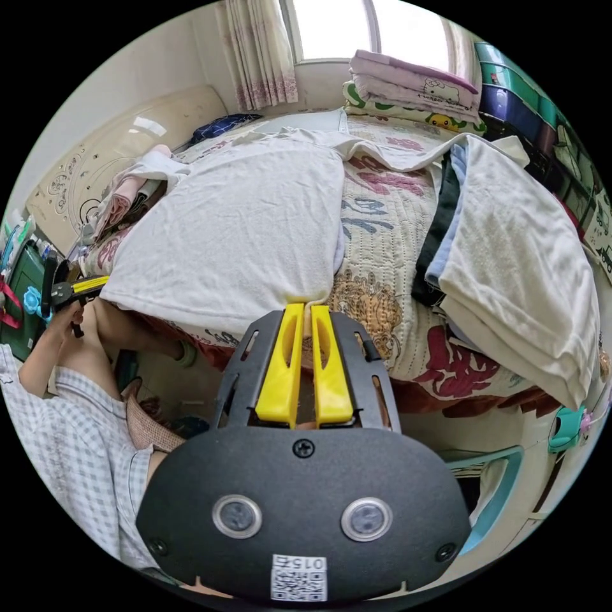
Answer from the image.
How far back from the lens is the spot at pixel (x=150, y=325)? approximately 549 mm
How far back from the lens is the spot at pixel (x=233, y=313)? approximately 181 mm
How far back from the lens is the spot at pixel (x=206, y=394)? approximately 630 mm
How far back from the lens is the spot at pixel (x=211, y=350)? approximately 353 mm
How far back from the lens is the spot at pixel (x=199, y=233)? approximately 253 mm
